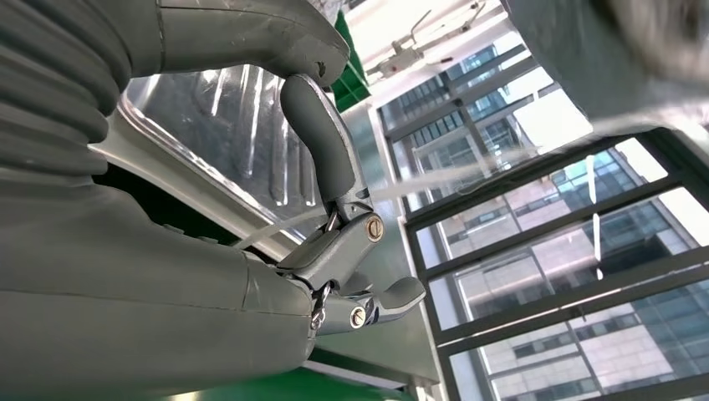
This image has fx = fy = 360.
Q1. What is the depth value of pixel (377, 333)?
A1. 54.4 cm

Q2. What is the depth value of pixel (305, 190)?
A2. 36.5 cm

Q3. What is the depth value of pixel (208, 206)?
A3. 22.7 cm

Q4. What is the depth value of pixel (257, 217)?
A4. 25.8 cm

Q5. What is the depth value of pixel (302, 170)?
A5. 37.7 cm

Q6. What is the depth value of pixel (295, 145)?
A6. 38.4 cm

